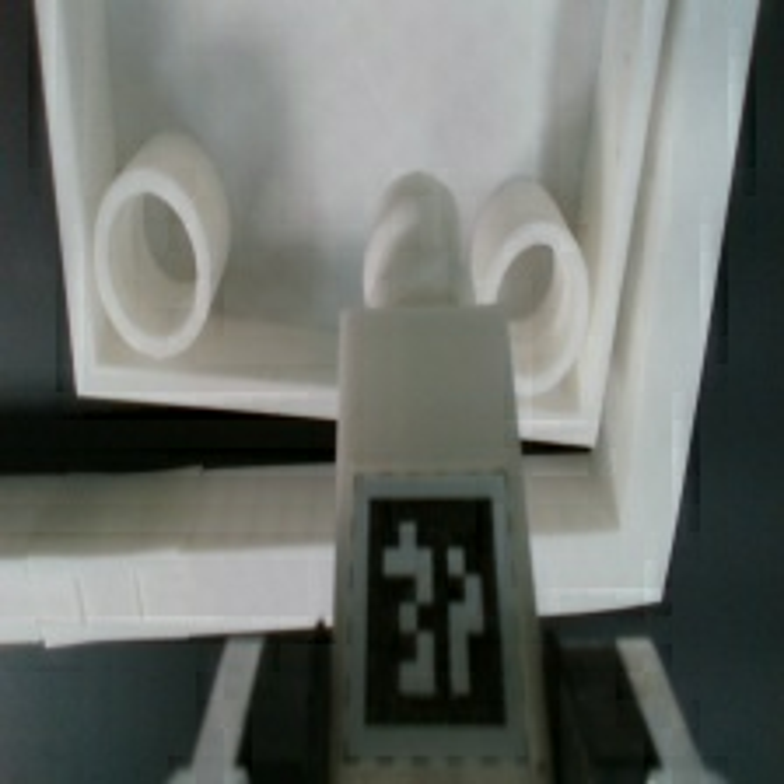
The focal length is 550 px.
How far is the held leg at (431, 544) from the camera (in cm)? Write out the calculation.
Actual span: about 2.9 cm
Edges: (337, 544), (526, 544)
Span in pixels = 526 - 337 = 189 px
Depth = focal length * actual span / span in pixels = 550 * 2.9 / 189 = 8.4 cm
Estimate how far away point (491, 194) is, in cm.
18.7
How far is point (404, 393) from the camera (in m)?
0.09
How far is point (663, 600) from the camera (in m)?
0.24
